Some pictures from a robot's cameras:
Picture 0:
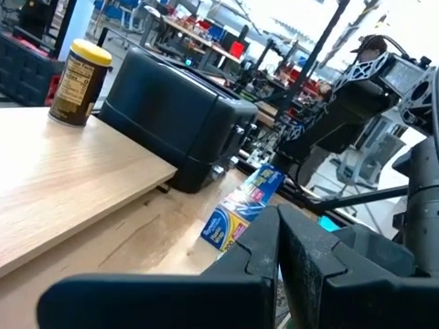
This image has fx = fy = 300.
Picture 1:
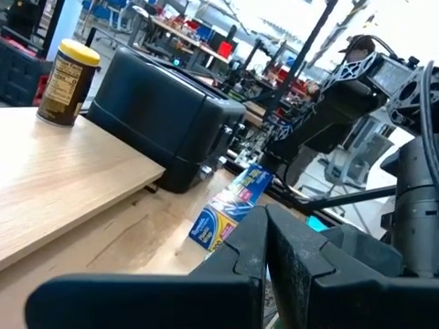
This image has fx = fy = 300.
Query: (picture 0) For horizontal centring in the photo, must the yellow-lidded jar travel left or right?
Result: Right.
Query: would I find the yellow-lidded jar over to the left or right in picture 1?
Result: Left.
